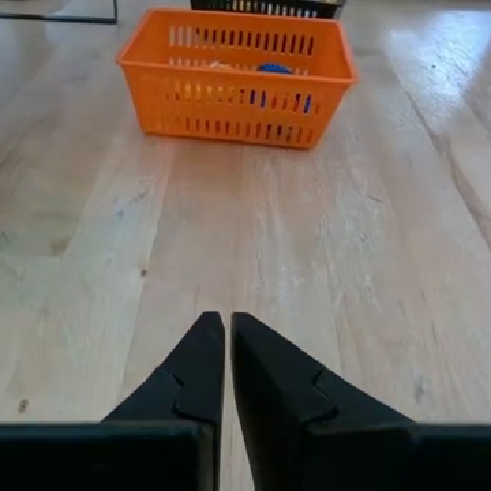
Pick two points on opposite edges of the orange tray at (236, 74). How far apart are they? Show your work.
Actual size ≈ 15.3 cm
Edges: (116, 59), (353, 82)
Apparent size = sqrt((353 - 116)^2 + (82 - 59)^2) = 238 px
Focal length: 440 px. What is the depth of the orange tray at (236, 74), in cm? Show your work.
Distance = focal length * actual size / apparent size = 440 * 15.3 / 238 = 28.3 cm
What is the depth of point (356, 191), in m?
0.29
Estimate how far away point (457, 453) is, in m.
0.04
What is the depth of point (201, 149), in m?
0.33
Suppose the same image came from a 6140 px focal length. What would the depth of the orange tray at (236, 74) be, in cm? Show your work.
Distance = focal length * actual size / apparent size = 6140 * 15.3 / 238 = 394.7 cm
